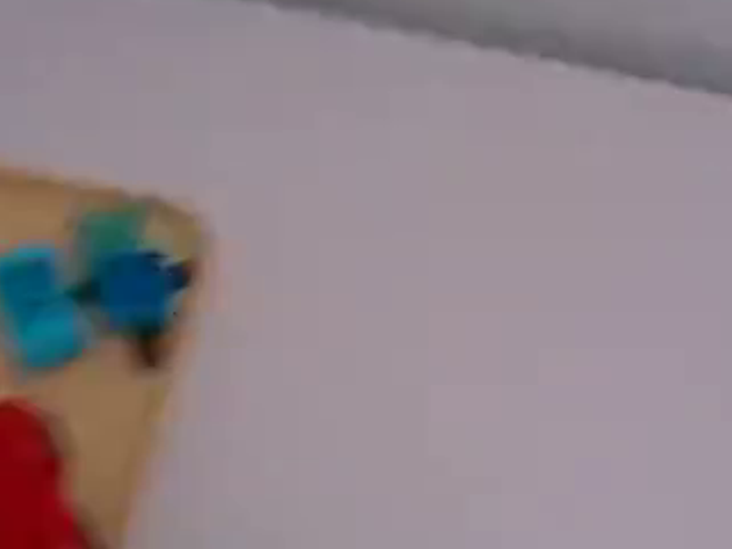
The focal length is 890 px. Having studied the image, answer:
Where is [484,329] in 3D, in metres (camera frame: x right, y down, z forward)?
(0.059, 0.027, 0.440)

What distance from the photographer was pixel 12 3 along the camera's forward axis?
0.54 m

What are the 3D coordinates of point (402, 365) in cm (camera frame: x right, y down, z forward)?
(1.7, 4.4, 42.5)

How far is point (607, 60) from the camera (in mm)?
569

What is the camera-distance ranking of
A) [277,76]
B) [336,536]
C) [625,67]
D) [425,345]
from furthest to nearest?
[625,67], [277,76], [425,345], [336,536]

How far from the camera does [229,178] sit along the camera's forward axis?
1.568 ft

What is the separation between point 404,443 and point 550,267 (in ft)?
0.41

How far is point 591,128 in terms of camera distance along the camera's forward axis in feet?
1.70

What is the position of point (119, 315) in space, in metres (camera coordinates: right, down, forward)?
(-0.111, 0.019, 0.403)

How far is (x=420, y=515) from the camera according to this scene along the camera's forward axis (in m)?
0.39

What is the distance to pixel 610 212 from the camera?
1.594 feet

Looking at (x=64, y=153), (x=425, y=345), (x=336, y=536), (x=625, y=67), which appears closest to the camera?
(x=336, y=536)

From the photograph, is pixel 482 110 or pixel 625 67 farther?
pixel 625 67

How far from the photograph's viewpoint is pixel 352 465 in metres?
0.40

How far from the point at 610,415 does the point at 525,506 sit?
0.06 m

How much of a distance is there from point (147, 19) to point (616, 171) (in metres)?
0.29

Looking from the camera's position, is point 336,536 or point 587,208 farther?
point 587,208

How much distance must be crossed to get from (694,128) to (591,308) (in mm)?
149

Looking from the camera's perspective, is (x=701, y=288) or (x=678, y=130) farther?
(x=678, y=130)

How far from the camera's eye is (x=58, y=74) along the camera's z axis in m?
0.51

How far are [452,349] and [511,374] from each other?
0.101 feet

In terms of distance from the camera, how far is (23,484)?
35.2 cm

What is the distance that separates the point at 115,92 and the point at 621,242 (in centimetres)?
29.1
